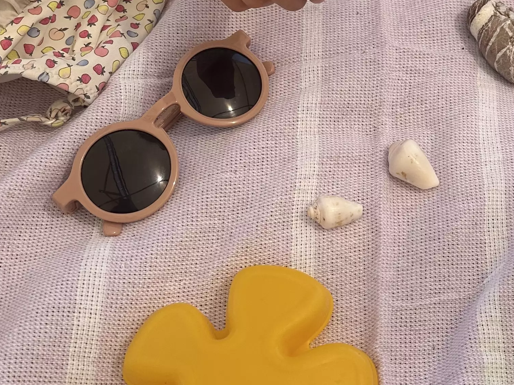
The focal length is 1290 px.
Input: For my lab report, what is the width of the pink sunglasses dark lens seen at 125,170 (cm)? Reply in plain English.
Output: The pink sunglasses dark lens seen at 125,170 has a width of 4.4 cm.
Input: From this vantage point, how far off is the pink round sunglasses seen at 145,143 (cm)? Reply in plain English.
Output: The estimated depth of the pink round sunglasses seen at 145,143 from the camera is 62.4 cm.
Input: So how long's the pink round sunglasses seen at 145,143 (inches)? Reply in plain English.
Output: A ruler laid along the pink round sunglasses seen at 145,143 would read about 4.7 in.
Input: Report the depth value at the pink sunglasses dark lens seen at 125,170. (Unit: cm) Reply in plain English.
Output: In camera coordinates, the pink sunglasses dark lens seen at 125,170 has a depth of 61.8 cm.
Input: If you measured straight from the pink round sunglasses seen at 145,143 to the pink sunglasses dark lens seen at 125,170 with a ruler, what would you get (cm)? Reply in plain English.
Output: As the crow flies, the pink round sunglasses seen at 145,143 to the pink sunglasses dark lens seen at 125,170 is 1.7 cm.
